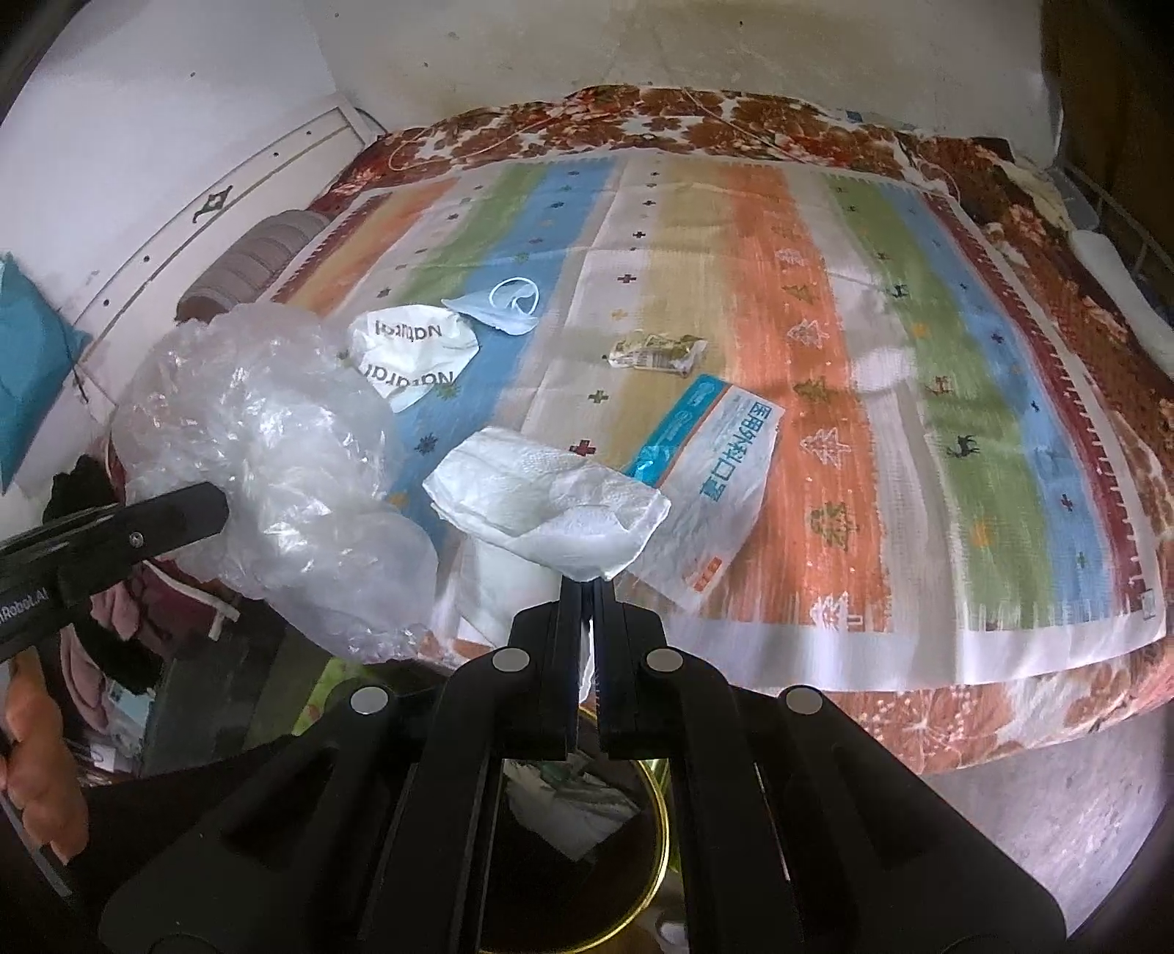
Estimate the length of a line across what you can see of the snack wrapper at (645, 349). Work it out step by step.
Actual size ≈ 8.3 cm
Opposite edges: (613, 345), (702, 357)
Size in pixels = √((702 − 613)² + (357 − 345)²) = 90 px
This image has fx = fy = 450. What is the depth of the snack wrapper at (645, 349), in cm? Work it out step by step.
Depth = focal length × actual size ÷ size in pixels = 450 × 8.3 ÷ 90 = 41.5 cm
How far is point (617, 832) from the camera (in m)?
0.370
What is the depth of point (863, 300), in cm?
41.1
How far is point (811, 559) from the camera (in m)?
0.268
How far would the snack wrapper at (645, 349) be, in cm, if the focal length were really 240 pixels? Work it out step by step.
Depth = focal length × actual size ÷ size in pixels = 240 × 8.3 ÷ 90 = 22.1 cm
